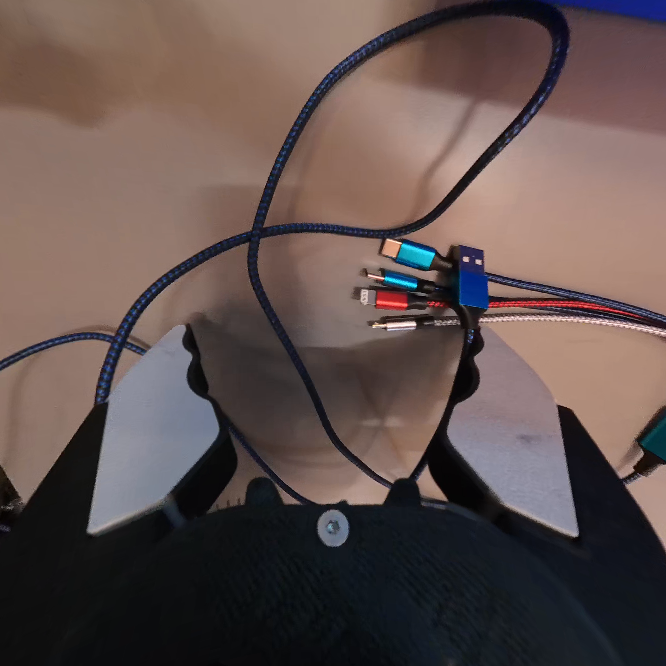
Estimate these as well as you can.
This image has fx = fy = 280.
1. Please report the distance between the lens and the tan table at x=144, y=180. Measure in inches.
4.6 inches
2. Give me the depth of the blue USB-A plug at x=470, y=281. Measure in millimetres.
114 millimetres
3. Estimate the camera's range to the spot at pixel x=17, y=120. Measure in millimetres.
111 millimetres
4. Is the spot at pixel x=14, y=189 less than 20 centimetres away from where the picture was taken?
yes
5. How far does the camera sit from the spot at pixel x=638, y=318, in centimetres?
12.5 centimetres
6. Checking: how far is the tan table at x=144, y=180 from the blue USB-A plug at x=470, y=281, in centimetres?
14.2 centimetres
